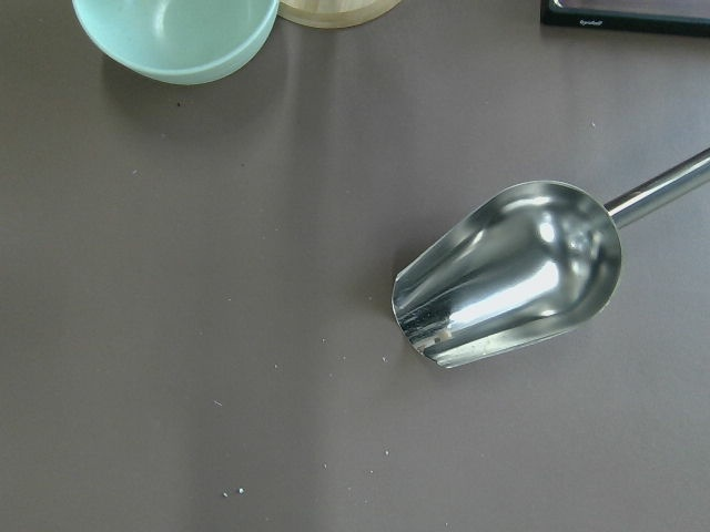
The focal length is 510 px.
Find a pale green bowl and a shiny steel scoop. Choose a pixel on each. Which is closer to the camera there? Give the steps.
Pale green bowl: at (179, 33), depth ≈ 37.3 cm
Shiny steel scoop: at (510, 272), depth ≈ 33.3 cm
Comparison: 33.3 < 37.3
Closer to the camera: shiny steel scoop
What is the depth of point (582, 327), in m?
0.357
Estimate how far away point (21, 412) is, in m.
0.355
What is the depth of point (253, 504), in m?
0.349
